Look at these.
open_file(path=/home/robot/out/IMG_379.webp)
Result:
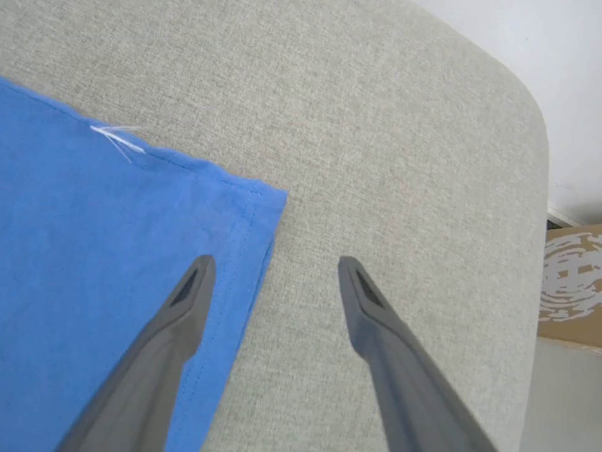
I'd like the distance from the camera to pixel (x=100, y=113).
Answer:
~5.7 in
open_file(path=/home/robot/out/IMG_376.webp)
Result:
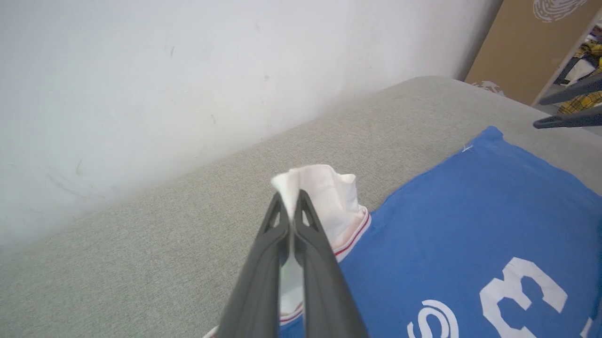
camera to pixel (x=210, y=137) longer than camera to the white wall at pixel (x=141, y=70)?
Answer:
Yep
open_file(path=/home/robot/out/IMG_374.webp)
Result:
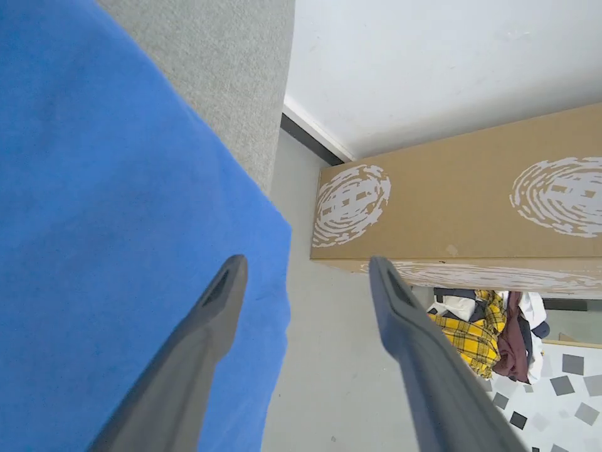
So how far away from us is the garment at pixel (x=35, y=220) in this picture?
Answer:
~4.2 in
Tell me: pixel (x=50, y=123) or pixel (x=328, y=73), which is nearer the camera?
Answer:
Pixel (x=50, y=123)
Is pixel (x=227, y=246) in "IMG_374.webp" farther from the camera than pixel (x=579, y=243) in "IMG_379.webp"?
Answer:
Nope
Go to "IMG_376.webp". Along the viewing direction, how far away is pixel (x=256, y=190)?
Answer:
~11.6 in
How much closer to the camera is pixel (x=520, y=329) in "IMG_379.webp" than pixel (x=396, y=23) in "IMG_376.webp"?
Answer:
12.8 in
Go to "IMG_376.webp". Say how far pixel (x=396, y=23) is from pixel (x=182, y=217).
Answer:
~26.1 in
